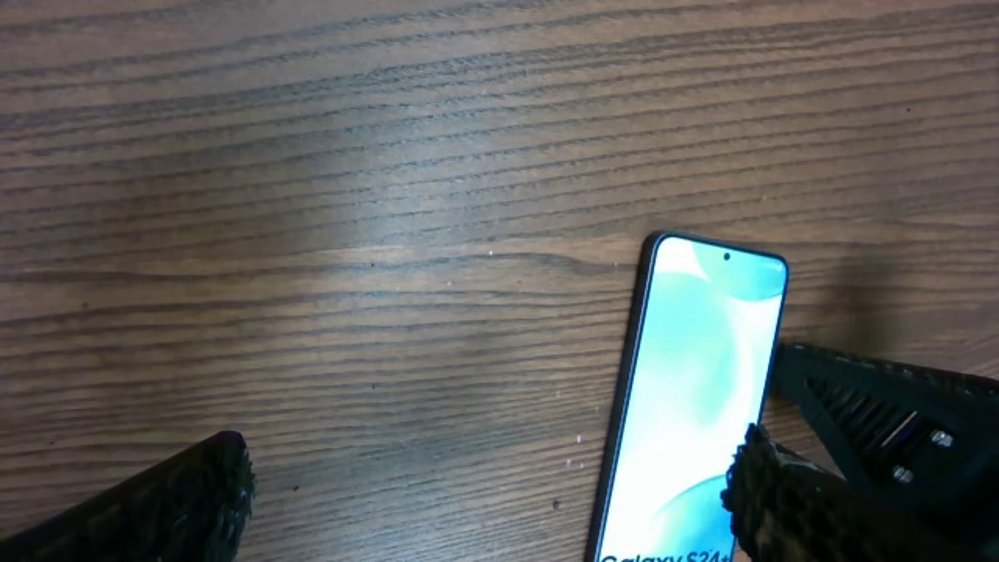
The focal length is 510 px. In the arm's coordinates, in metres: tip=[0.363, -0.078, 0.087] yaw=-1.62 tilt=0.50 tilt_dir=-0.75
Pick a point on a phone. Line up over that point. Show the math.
Phone: pixel (709, 283)
Where the gripper would land: (410, 354)
Gap right in the picture ≈ 0.126 m
Gap up in the picture ≈ 0.025 m
Picture right, in the arm's axes = (cos(yaw), sin(yaw)) = (cos(-1.62), sin(-1.62)) = (-0.049, -0.999)
Picture up, in the arm's axes = (-sin(yaw), cos(yaw)) = (0.999, -0.049)
Move = gap right · picture right + gap up · picture up = 0.126 · (-0.049, -0.999) + 0.025 · (0.999, -0.049) = (0.019, -0.127) m
Goal = tip + move = (0.363, -0.078) + (0.019, -0.127) = (0.382, -0.205) m
Length of the move = √(0.019² + (-0.127)²) = 0.128 m
Lined up to begin with (within 0.02 m)? 0.128 ≥ 0.02, so no
